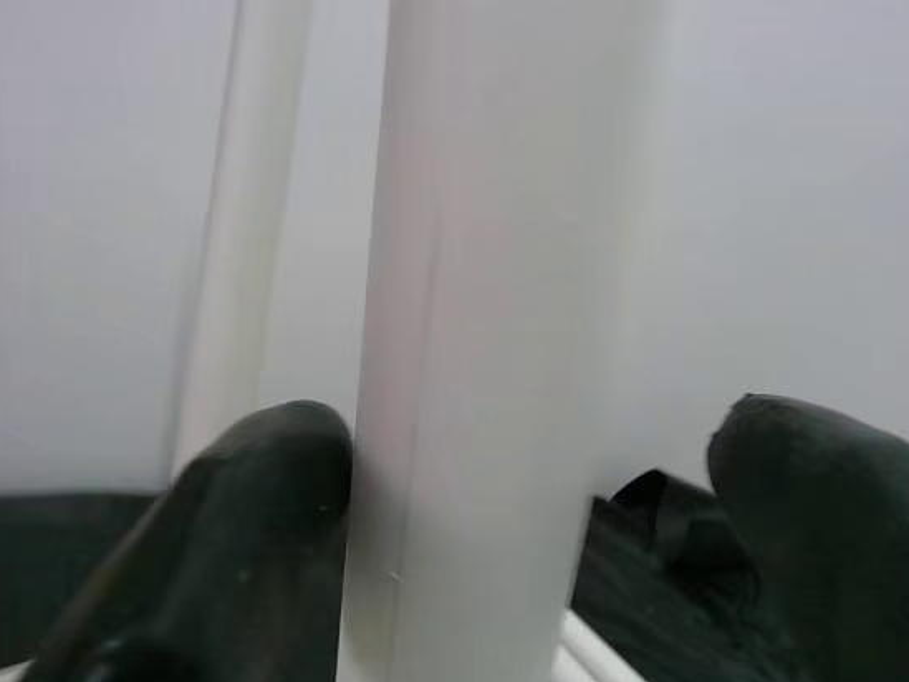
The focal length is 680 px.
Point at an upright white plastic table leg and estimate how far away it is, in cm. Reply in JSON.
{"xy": [489, 396], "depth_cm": 8.2}
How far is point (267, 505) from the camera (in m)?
0.069
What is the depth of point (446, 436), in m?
0.084
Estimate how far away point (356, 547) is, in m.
0.092
